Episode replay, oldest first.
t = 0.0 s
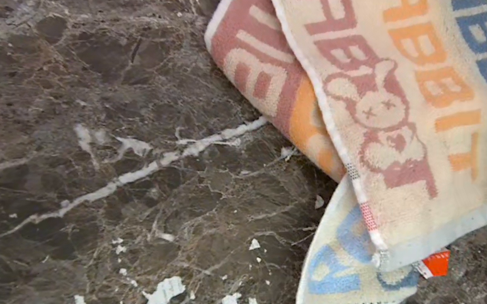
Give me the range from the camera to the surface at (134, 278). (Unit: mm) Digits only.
253
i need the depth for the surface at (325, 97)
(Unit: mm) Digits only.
269
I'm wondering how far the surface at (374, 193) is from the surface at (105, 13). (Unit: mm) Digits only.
201
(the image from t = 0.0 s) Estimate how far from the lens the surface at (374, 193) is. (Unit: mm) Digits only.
255
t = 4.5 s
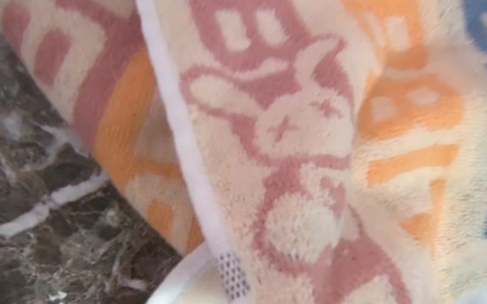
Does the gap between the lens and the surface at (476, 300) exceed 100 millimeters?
Yes.
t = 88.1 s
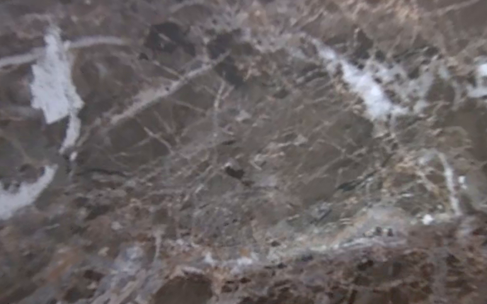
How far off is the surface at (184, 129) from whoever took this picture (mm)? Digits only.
122
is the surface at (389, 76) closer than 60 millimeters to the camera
No.
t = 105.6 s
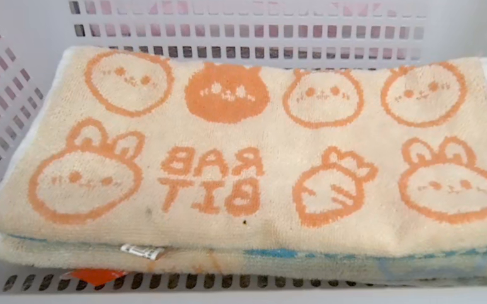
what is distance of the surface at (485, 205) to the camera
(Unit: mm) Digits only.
174
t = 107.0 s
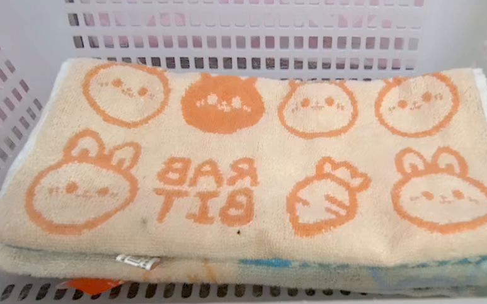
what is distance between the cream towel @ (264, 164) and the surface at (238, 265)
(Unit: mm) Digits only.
54
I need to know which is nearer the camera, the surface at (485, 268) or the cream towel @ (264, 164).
surface at (485, 268)
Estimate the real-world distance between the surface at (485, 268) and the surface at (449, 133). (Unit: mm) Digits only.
73
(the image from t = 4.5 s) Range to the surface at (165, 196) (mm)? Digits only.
158
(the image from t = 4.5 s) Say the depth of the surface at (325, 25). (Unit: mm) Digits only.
156
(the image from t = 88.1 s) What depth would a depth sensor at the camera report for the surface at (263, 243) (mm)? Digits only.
123
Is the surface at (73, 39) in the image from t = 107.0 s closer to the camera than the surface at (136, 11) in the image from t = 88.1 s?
No.
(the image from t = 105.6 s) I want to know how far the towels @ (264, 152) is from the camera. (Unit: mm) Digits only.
229
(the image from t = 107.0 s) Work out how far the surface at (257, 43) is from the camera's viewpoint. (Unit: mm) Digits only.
318
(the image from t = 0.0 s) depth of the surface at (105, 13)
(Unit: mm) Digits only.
295
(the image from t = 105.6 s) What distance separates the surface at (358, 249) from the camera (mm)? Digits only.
180
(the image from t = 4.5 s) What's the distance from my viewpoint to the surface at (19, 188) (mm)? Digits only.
165
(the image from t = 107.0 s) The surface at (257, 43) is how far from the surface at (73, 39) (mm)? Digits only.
130
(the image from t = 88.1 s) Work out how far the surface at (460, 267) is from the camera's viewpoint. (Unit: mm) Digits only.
127
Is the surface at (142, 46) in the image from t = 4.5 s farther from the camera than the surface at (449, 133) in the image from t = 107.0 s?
No.
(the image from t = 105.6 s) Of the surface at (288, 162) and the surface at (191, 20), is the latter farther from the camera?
Yes.
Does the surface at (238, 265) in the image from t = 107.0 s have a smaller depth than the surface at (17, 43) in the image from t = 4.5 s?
No.
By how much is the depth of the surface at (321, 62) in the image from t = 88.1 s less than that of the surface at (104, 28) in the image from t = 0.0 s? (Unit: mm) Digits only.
168
